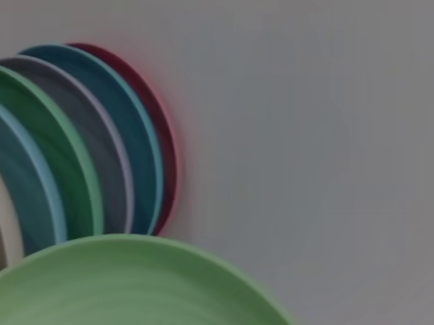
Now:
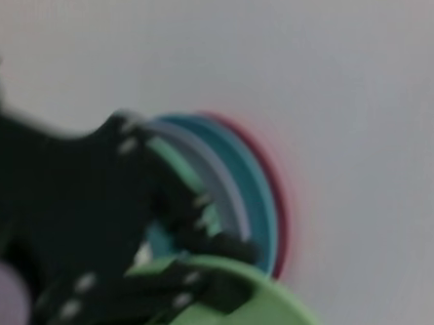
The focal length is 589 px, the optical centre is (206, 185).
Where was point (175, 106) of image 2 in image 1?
[50, 33]
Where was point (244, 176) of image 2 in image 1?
[120, 103]
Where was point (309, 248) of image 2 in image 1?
[198, 175]
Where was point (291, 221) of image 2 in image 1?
[178, 148]
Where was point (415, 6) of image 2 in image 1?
out of view
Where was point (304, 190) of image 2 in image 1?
[189, 115]
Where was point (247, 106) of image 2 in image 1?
[124, 29]
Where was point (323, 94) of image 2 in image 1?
[198, 10]
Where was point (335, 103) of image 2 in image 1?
[212, 20]
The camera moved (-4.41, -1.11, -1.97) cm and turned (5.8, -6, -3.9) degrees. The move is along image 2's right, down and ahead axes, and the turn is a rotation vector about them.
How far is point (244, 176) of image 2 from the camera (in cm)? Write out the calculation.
Match in image 1: (120, 103)
Lens distortion: small
Corrected for the turn = (120, 103) rotated by (-5.8, 6, 3.9) degrees = (186, 160)
Shift in x = 186 - 244 = -58 px
Pixels from centre = 186 - 206 = -20 px
Depth = (focal length * move right - pixels from centre * move ahead) / shift = (589 * (-4.41) - (-20) * (-1.97)) / (-58) = (-2597.49 - 39.4) / (-58) = -2636.89 / (-58) = 45.5 cm
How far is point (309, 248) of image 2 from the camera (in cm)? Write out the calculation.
Match in image 1: (198, 175)
Lens distortion: small
Corrected for the turn = (198, 175) rotated by (-5.8, 6, 3.9) degrees = (259, 236)
Shift in x = 259 - 309 = -50 px
Pixels from centre = 259 - 206 = 53 px
Depth = (focal length * move right - pixels from centre * move ahead) / shift = (589 * (-4.41) - 53 * (-1.97)) / (-50) = (-2597.49 - (-104.41)) / (-50) = -2493.08 / (-50) = 49.9 cm
